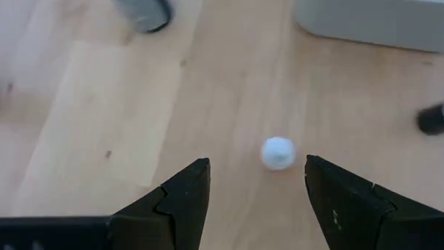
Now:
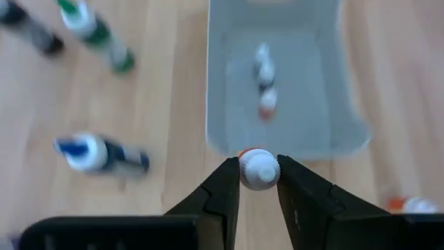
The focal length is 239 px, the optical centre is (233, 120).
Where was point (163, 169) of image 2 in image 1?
[189, 26]
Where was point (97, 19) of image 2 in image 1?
out of view
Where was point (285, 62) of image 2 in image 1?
out of view
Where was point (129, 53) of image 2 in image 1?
out of view
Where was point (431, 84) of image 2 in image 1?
out of view
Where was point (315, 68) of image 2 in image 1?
out of view
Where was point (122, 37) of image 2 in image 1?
out of view
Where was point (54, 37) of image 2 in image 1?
out of view
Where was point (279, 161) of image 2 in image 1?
on the gripper
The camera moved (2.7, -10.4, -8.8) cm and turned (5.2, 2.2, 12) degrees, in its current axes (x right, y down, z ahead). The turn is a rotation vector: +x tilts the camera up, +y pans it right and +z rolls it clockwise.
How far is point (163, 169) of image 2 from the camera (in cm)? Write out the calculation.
In image 1: (189, 26)
Lens distortion: small
With the camera's turn undone = (189, 26) rotated by (-5.2, -2.2, -12) degrees = (165, 61)
Disparity in y = 61 - 169 = -108 px
Pixels from centre = 61 - 120 = -59 px
Depth = (focal length * move down - pixels from centre * move ahead) / disparity = (239 * (-10.4) - (-59) * (-8.8)) / (-108) = (-2485.6 - 519.2) / (-108) = -3004.8 / (-108) = 27.8 cm
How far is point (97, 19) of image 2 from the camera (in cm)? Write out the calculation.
In image 1: out of view, so can't triangulate
Estimated depth: about 24.8 cm
